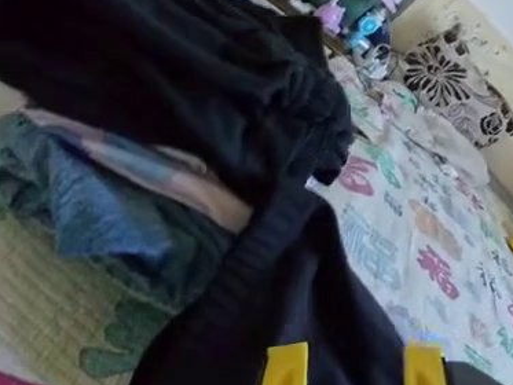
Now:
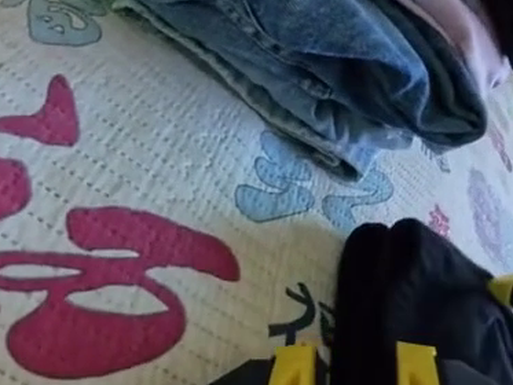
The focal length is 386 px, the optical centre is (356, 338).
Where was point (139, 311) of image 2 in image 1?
out of view
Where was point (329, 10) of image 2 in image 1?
[81, 221]
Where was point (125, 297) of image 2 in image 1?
out of view
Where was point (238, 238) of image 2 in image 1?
out of view
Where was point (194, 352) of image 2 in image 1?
out of view
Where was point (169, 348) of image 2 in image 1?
out of view
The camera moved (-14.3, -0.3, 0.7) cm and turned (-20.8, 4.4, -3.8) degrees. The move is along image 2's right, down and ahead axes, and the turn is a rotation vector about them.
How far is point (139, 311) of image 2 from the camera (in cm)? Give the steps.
Same point in image 1: out of view, so can't triangulate
Depth: about 12.8 cm
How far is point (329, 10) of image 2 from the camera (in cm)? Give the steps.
Same point in image 1: (81, 221)
Lens distortion: too large to triangulate
Depth: about 11.7 cm
